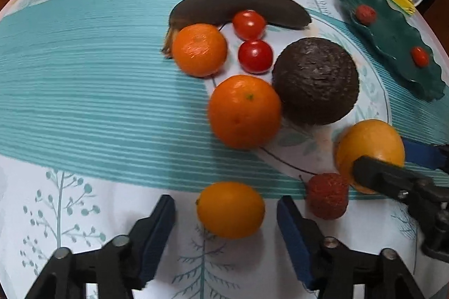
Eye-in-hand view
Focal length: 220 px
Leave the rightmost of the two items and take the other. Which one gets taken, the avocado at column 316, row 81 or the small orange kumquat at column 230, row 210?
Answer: The small orange kumquat
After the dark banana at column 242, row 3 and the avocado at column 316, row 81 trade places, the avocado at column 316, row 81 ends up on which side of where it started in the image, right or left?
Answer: Left
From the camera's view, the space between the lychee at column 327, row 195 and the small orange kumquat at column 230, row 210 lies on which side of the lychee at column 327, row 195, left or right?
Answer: Left
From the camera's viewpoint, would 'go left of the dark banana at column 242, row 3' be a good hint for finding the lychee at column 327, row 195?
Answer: No
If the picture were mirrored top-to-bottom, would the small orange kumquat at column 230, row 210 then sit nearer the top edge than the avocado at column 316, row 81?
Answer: Yes
